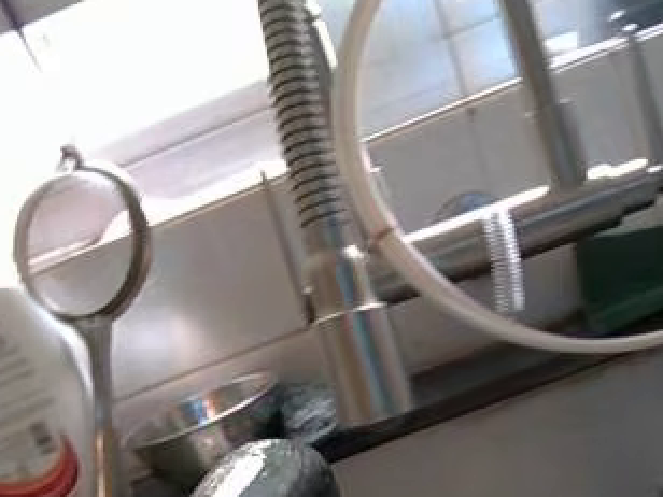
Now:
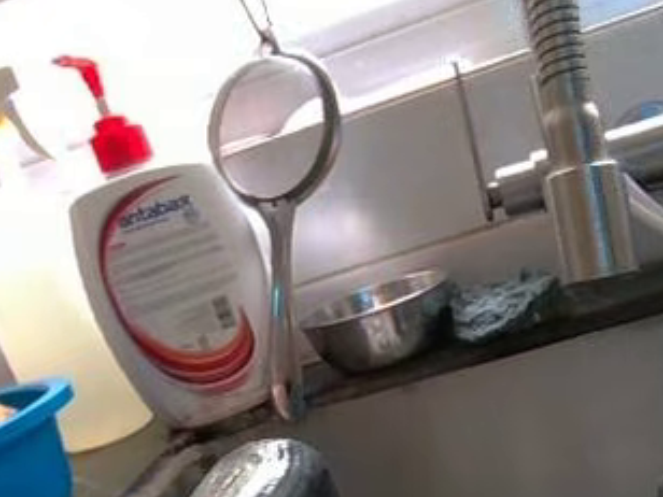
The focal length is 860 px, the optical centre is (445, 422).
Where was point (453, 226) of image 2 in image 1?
[280, 327]
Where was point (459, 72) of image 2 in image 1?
[266, 177]
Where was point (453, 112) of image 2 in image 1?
[264, 218]
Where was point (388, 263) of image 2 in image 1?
[219, 367]
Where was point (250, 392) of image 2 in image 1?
out of view
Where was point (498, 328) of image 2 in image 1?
[327, 433]
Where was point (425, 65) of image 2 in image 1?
[239, 167]
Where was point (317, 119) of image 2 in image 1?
[127, 232]
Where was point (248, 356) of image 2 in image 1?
[73, 480]
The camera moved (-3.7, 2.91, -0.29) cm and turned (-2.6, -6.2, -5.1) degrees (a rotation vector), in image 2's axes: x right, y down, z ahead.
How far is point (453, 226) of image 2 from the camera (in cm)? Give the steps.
Same point in image 1: (280, 327)
Lens distortion: small
Without the rotation = (280, 327) rotated by (2.6, 6.2, 5.1) degrees = (385, 279)
Disparity in x = 385 - 453 = -68 px
Pixels from centre = 385 - 445 = -60 px
Depth = (focal length * move right - pixels from centre * move ahead) / disparity = (860 * (-3.7) - (-60) * (-0.29)) / (-68) = (-3182 - 17.4) / (-68) = -3199.4 / (-68) = 47.1 cm
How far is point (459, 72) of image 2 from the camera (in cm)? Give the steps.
Same point in image 1: (266, 177)
Lens distortion: small
Without the rotation = (266, 177) rotated by (2.6, 6.2, 5.1) degrees = (383, 127)
Disparity in x = 383 - 459 = -76 px
Pixels from centre = 383 - 445 = -62 px
Depth = (focal length * move right - pixels from centre * move ahead) / disparity = (860 * (-3.7) - (-62) * (-0.29)) / (-76) = (-3182 - 17.98) / (-76) = -3199.98 / (-76) = 42.1 cm
